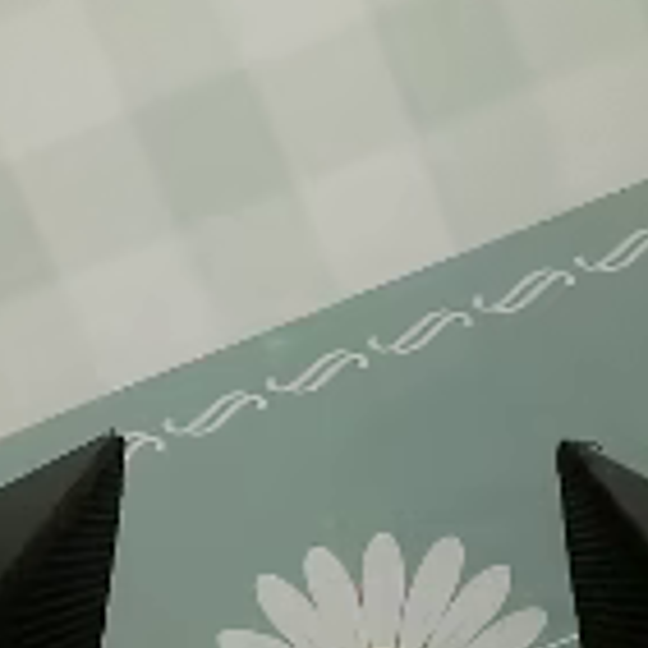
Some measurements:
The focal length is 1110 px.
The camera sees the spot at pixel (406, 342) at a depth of 349 millimetres.
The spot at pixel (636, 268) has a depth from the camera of 345 millimetres.
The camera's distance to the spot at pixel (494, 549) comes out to 358 millimetres.
